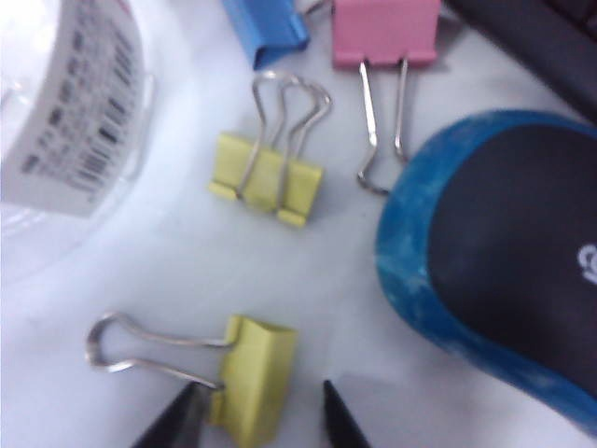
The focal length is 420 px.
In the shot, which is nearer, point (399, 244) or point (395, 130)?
point (399, 244)

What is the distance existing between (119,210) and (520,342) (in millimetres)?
93

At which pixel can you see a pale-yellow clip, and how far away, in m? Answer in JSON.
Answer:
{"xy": [253, 378], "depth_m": 0.096}

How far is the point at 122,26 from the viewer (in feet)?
0.28

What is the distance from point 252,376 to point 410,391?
0.04m

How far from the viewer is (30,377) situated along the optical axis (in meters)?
0.10

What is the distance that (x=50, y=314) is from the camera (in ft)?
0.35

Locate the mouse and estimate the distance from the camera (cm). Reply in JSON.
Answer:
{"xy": [508, 253], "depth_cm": 7.5}

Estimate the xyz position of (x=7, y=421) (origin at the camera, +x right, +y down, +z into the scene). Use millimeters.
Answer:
(-73, 49, 104)

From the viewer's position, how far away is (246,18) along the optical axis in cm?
10.1

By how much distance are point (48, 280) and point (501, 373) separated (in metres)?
0.10

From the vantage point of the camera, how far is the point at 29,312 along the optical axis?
0.10 meters

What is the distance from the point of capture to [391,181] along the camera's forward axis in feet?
0.36

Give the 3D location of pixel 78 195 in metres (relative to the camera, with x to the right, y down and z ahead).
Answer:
(-0.045, -0.005, 0.085)

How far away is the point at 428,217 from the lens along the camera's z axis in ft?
0.27

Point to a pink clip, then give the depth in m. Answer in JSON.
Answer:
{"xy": [384, 32], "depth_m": 0.104}

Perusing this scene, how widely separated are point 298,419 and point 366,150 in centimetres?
7.0

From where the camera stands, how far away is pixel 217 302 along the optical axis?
106 mm

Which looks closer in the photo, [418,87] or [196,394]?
[196,394]

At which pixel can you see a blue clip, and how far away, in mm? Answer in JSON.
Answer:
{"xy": [271, 28], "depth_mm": 102}
